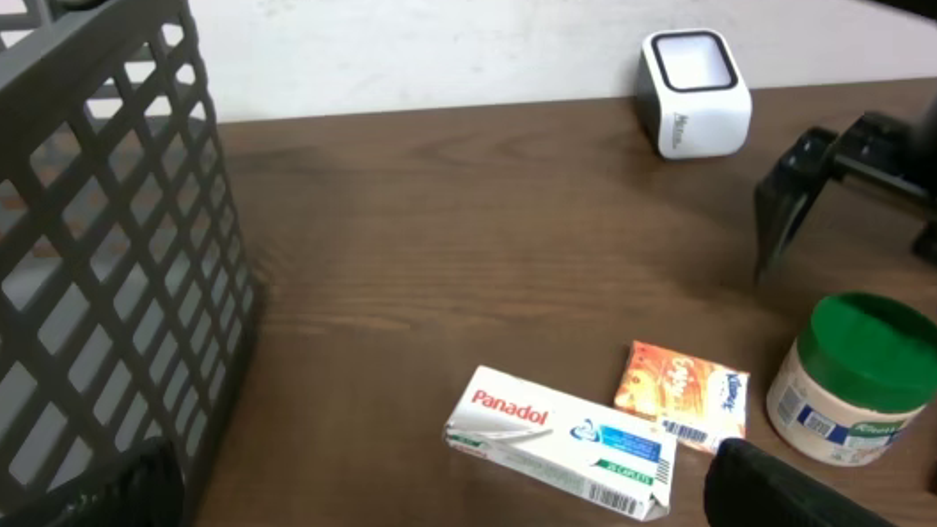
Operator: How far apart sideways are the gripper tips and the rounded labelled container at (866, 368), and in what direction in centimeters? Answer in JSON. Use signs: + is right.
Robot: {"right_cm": 21.8}
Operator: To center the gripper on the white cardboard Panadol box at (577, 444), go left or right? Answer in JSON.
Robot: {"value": "right"}
